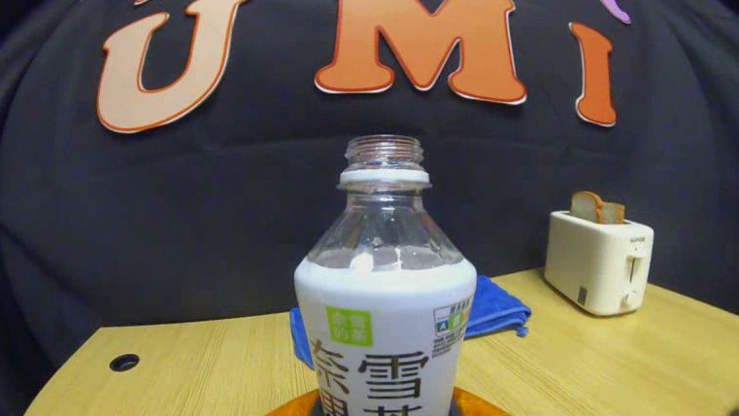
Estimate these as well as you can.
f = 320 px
[INFO] the spot at pixel (527, 149) distance to camera: 20.1 cm
[INFO] line length the spot at pixel (556, 283) to the spot at pixel (117, 319): 31.5 cm
[INFO] the spot at pixel (117, 319) depth estimate: 14.9 cm
[INFO] Euclidean distance the spot at pixel (450, 120) to the spot at pixel (503, 141): 4.4 cm
[INFO] Distance (the spot at pixel (323, 69), the spot at pixel (527, 149)): 15.0 cm
[INFO] sensor-to-spot at pixel (503, 141) distance: 19.5 cm
[INFO] depth order the spot at pixel (556, 283) vs the spot at pixel (570, 343) - farther: the spot at pixel (556, 283)
[INFO] the spot at pixel (323, 69) camera range: 16.2 cm
